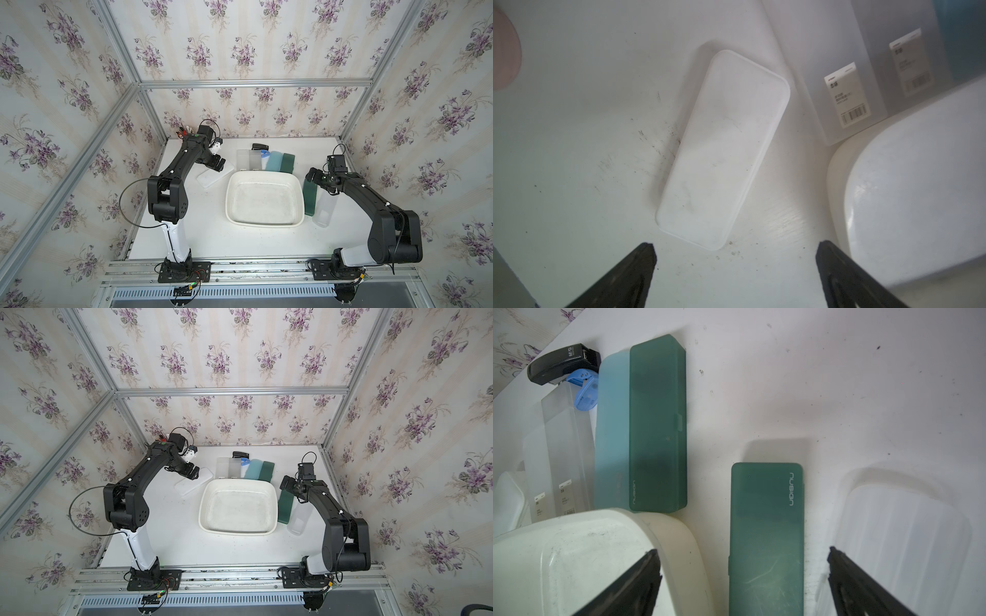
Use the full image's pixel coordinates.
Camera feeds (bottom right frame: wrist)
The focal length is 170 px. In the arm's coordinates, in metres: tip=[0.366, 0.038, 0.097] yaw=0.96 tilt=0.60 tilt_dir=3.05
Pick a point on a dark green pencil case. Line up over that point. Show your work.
Dark green pencil case: pixel (766, 534)
Going straight down, the gripper lands at: (764, 523)
Offset right in the image ≈ 0.002 m
Offset up in the image ≈ -0.010 m
Image right, in the arm's axes = (cos(yaw), sin(yaw)) = (cos(0.96), sin(0.96)) = (0.574, 0.819)
Image up, in the arm's axes = (-sin(yaw), cos(yaw)) = (-0.819, 0.574)
Move = offset right · image right + offset up · image up = 0.002 · (0.574, 0.819) + (-0.010) · (-0.819, 0.574) = (0.009, -0.004) m
New position = tip + move = (0.366, 0.038) + (0.009, -0.004) = (0.375, 0.034) m
Distance to move = √(0.009² + (-0.004)²) = 0.010 m
Lined up before moving (within 0.02 m)? 0.010 < 0.02, so yes
